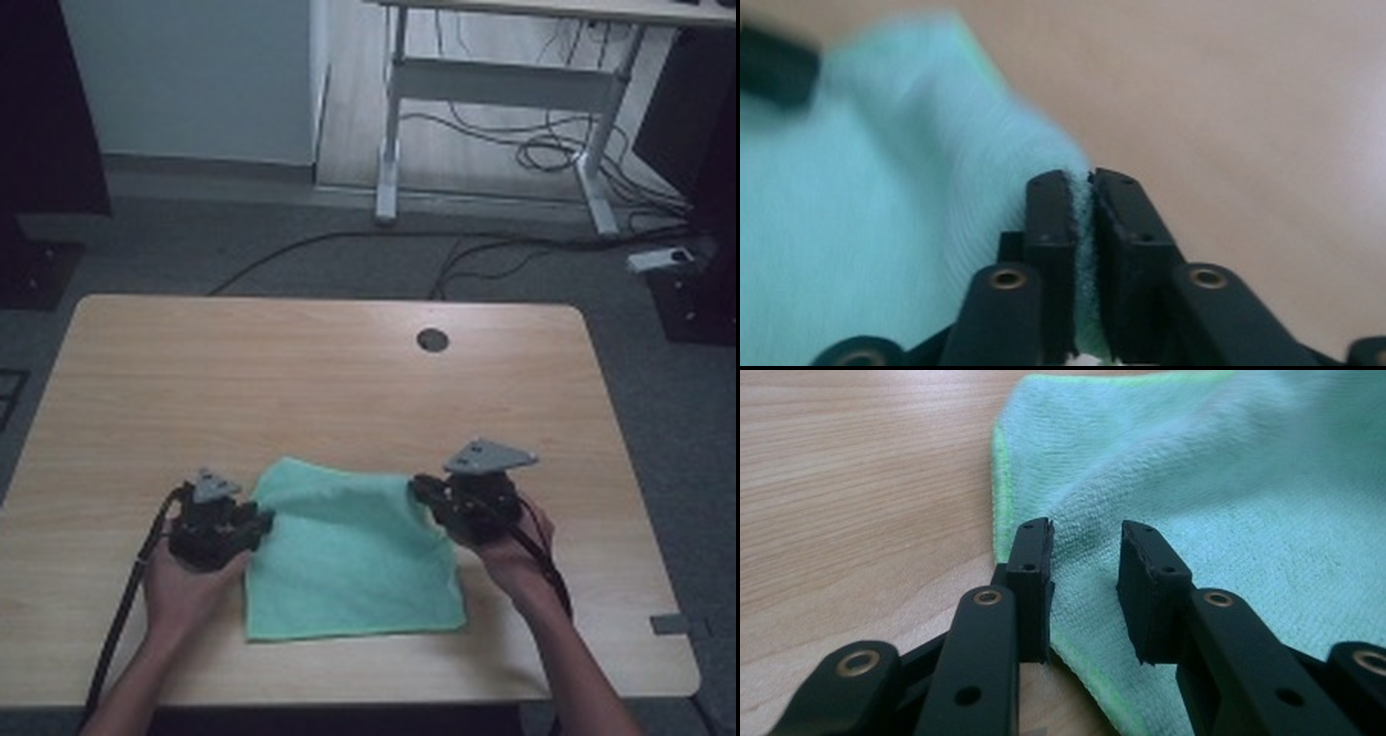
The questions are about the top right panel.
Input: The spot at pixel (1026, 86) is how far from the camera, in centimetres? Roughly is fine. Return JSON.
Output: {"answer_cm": 25}
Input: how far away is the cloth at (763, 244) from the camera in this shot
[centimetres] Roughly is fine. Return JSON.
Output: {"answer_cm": 19}
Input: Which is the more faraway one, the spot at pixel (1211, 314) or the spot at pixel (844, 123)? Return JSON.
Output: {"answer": "spot at pixel (844, 123)"}
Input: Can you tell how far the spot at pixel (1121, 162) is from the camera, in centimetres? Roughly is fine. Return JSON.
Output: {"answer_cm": 22}
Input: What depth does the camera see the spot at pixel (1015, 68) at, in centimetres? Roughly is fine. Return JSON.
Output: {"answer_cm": 26}
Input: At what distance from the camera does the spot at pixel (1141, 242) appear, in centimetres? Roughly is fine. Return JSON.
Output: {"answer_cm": 8}
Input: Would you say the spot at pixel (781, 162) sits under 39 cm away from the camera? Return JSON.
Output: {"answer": true}
